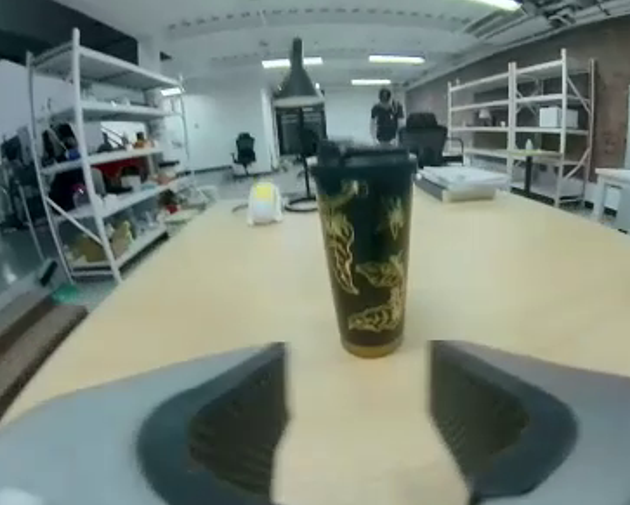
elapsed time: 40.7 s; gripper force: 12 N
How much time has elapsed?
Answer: 40.7 s
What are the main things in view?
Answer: Gripper jaws, a lidded cup, a table, shelves, office chairs, a person
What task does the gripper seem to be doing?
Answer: Reaching to grasp the cup
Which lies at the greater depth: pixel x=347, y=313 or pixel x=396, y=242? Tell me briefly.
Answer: The more distant is pixel x=347, y=313.
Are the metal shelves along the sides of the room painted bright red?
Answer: No, the shelves are white.
